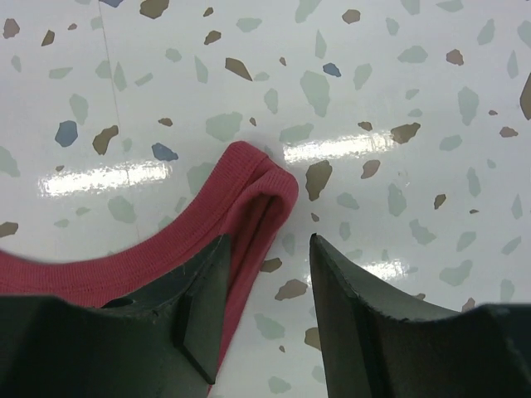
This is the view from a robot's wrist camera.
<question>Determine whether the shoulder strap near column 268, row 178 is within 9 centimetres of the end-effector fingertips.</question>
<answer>yes</answer>
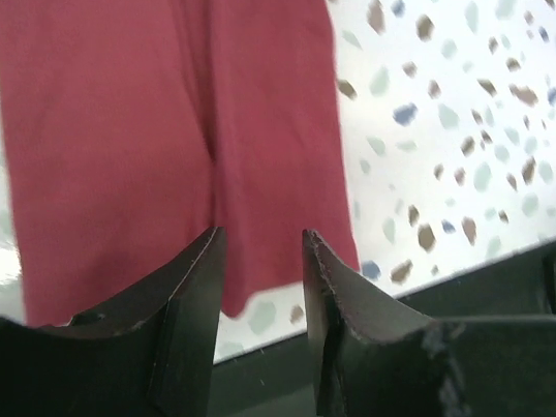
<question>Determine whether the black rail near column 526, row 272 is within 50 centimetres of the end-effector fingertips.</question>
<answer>yes</answer>
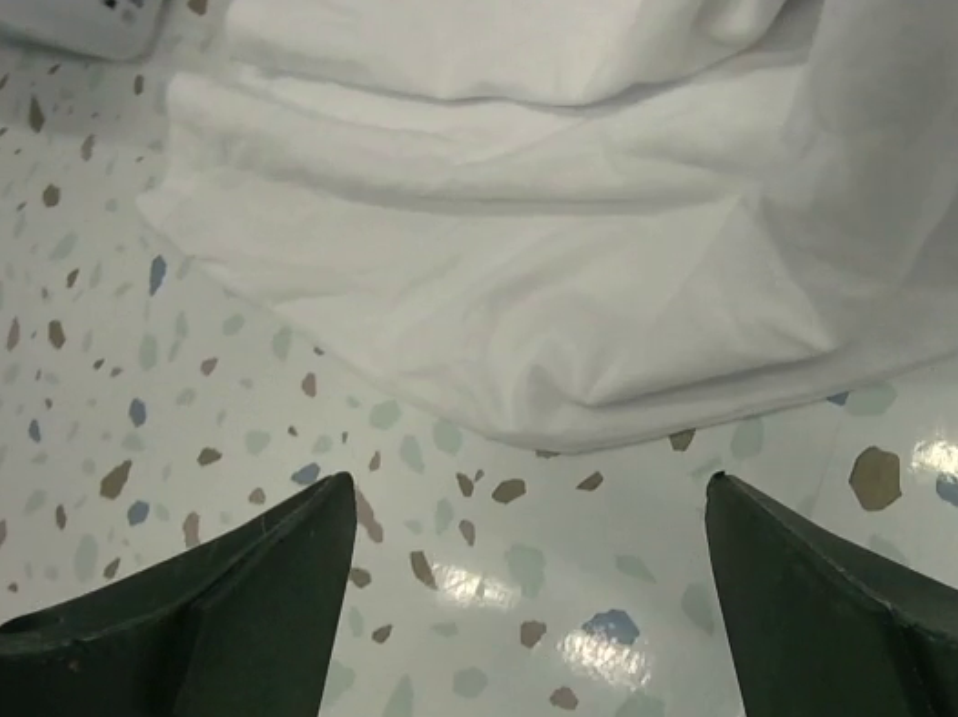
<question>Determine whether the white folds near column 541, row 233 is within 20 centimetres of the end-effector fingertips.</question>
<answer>yes</answer>
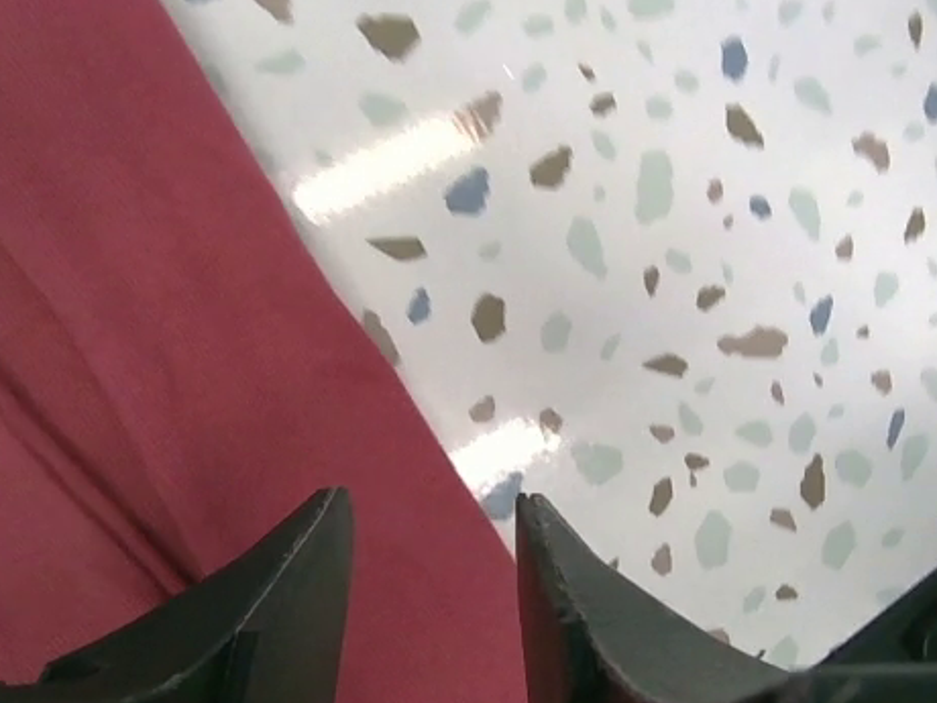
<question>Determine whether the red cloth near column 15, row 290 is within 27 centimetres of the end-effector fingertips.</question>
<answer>yes</answer>
